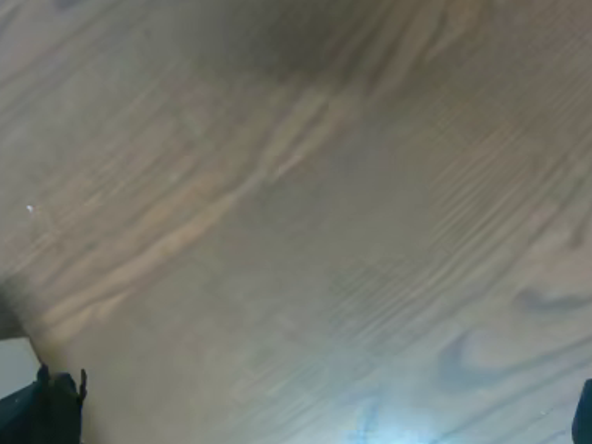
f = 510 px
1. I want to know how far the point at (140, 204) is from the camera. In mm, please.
428 millimeters
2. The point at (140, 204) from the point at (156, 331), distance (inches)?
4.1 inches
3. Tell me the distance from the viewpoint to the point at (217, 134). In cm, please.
42.1 centimeters
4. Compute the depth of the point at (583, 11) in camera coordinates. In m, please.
0.367 meters
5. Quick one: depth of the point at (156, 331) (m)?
0.412 meters
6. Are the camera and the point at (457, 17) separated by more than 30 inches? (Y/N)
N
